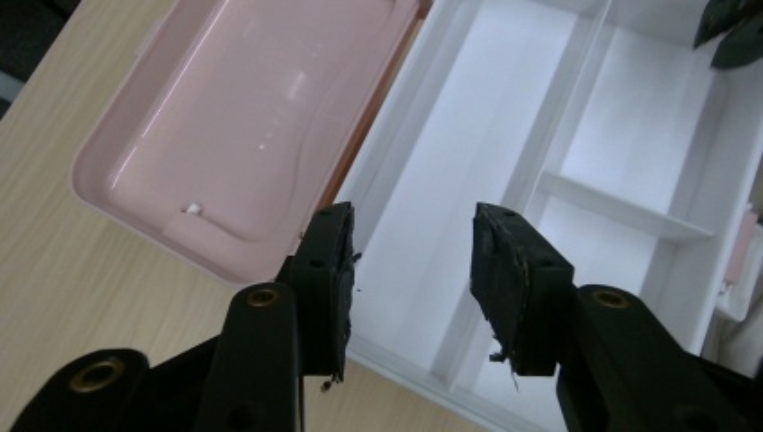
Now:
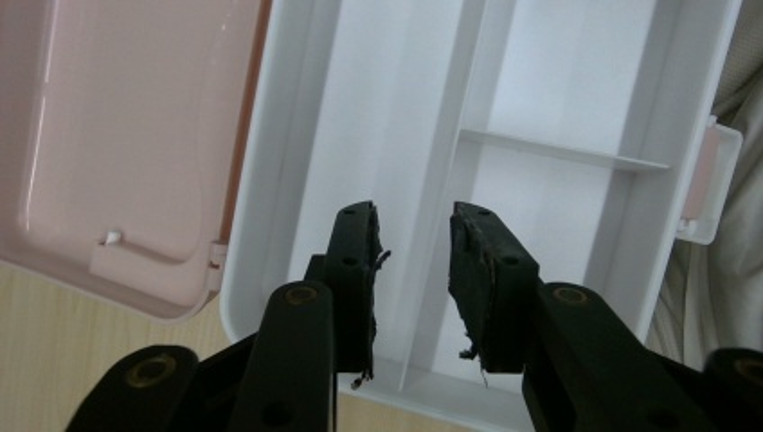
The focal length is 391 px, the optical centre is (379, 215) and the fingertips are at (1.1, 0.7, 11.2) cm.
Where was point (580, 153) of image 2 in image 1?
[635, 213]
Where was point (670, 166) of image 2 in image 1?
[714, 233]
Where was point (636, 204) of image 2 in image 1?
[677, 271]
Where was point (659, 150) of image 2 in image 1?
[703, 223]
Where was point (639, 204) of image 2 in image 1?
[681, 271]
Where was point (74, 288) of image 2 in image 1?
[157, 243]
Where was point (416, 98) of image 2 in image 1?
[502, 143]
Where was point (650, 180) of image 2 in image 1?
[693, 249]
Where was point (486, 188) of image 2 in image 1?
[549, 230]
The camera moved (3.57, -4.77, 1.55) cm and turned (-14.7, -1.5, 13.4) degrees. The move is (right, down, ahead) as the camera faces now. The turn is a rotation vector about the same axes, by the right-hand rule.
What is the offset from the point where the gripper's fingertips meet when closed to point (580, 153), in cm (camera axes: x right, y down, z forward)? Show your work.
Match in image 1: (635, 213)
Lens distortion: small
Corrected for the turn = (635, 213) rotated by (14.7, 1.5, -13.4) degrees = (645, 44)
Disparity in y = 44 - 153 = -109 px
Pixels from centre = 44 - 215 = -171 px
Depth = (focal length × move down - pixels from centre × move ahead) / disparity = (391 × (-4.77) - (-171) × 1.55) / (-109) = (-1865.07 - (-265.05)) / (-109) = -1600.02 / (-109) = 14.7 cm
Right of the camera = (x - centre x) × depth / focal length = (580 - 379) × 14.7 / 391 = 7.6 cm
Down from the camera = (y - centre y) × depth / focal length = (153 - 215) × 14.7 / 391 = -2.3 cm
From the fingertips = (right, down, depth) - fingertips = (7.6, -2.3, 14.7) - (1.1, 0.7, 11.2) = (6.5, -3.0, 3.5) cm
Between the fingers? no
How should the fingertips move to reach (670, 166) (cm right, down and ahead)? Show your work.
Match in image 1: (714, 233)
Lens distortion: small
Corrected for the turn = (714, 233) rotated by (14.7, 1.5, -13.4) degrees = (732, 45)
Disparity in y = 45 - 166 = -121 px
Pixels from centre = 45 - 215 = -170 px
Depth = (focal length × move down - pixels from centre × move ahead) / disparity = (391 × (-4.77) - (-170) × 1.55) / (-121) = (-1865.07 - (-263.5)) / (-121) = -1601.57 / (-121) = 13.2 cm
Right of the camera = (x - centre x) × depth / focal length = (670 - 379) × 13.2 / 391 = 9.8 cm
Down from the camera = (y - centre y) × depth / focal length = (166 - 215) × 13.2 / 391 = -1.7 cm
From the fingertips = (right, down, depth) - fingertips = (9.8, -1.7, 13.2) - (1.1, 0.7, 11.2) = (8.7, -2.4, 2.0) cm
Between the fingers? no
